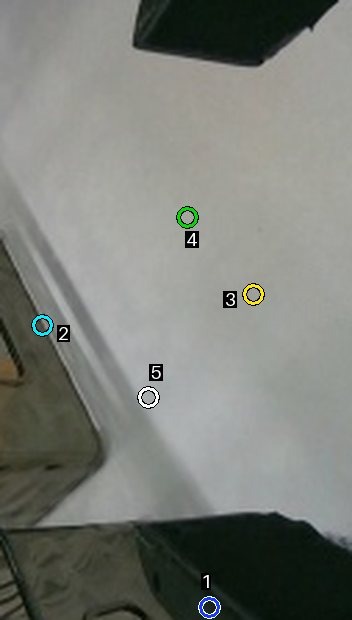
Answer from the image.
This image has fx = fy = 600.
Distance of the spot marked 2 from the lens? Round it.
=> 28 centimeters
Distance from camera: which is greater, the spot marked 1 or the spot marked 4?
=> The spot marked 4
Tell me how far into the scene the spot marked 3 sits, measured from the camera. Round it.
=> 23 centimeters
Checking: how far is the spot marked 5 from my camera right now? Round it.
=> 25 centimeters
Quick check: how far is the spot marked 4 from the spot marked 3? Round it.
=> 5 centimeters
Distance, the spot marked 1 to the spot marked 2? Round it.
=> 22 centimeters
